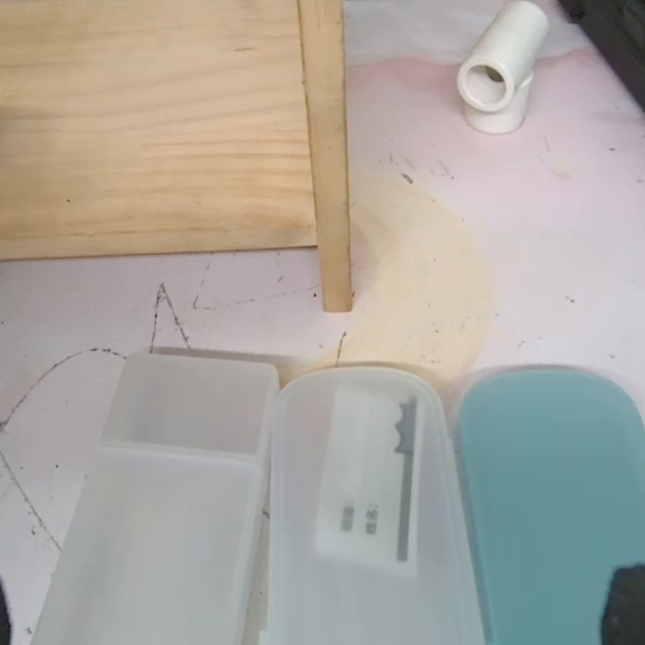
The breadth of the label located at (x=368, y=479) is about 4 centimeters.
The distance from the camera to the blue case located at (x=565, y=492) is 25 centimeters.
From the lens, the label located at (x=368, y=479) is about 26 centimeters away.
